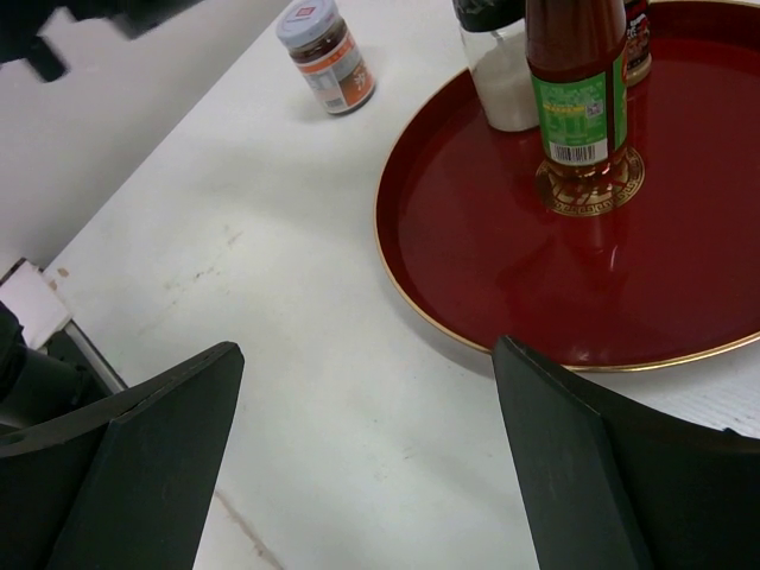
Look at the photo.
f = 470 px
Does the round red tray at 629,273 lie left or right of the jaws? right
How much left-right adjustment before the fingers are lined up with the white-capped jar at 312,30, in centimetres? left: 5.4 centimetres
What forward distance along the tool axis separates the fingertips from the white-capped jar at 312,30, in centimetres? about 36.0 centimetres
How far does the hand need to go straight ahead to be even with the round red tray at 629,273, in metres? about 0.099 metres
